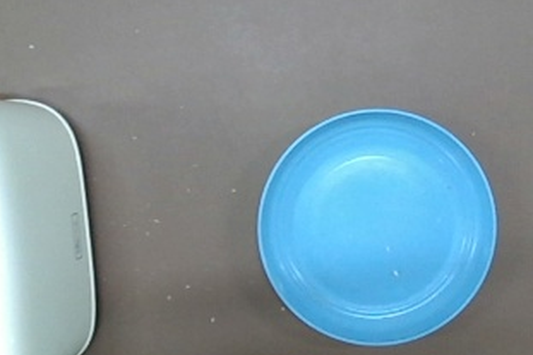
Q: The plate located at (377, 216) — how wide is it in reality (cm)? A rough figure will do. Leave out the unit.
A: 20
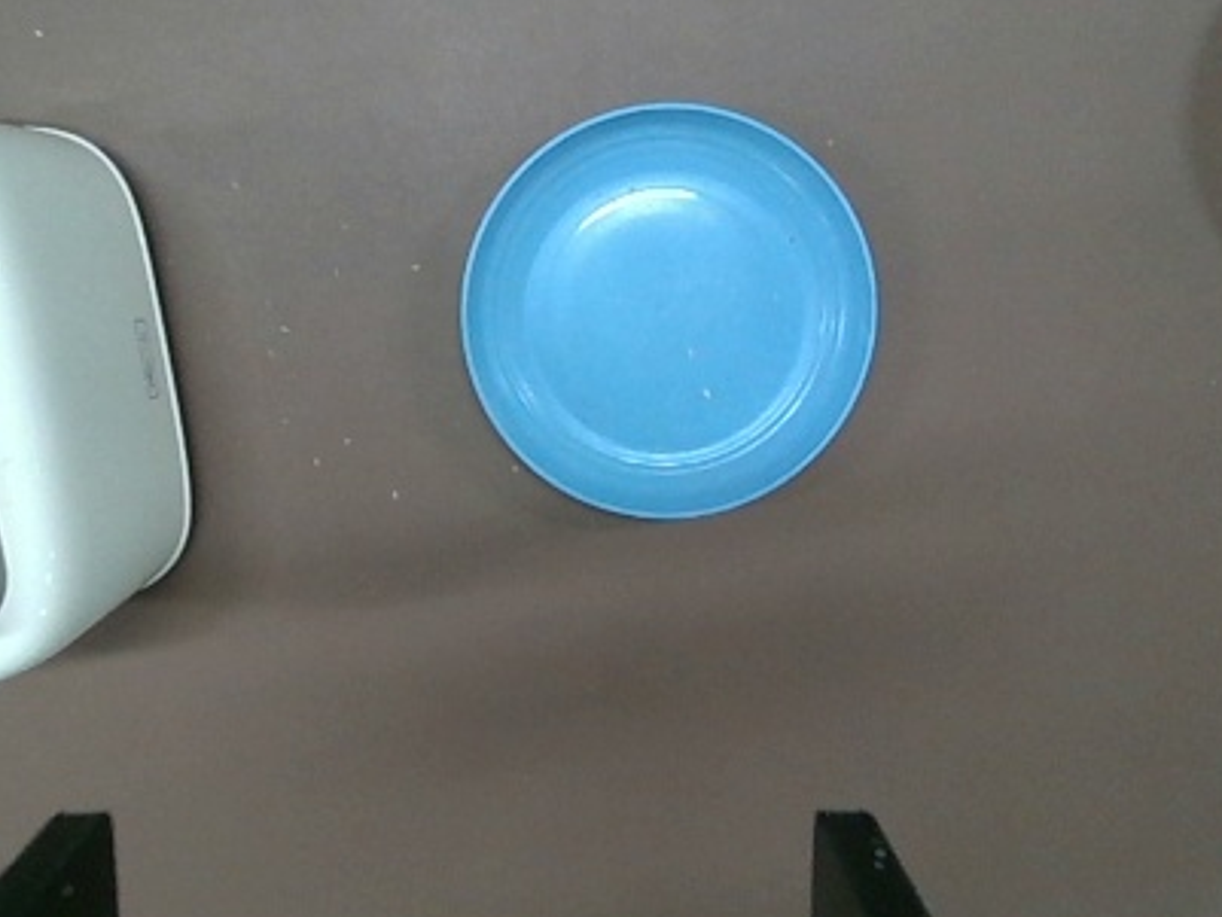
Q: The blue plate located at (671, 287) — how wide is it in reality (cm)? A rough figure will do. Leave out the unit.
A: 20
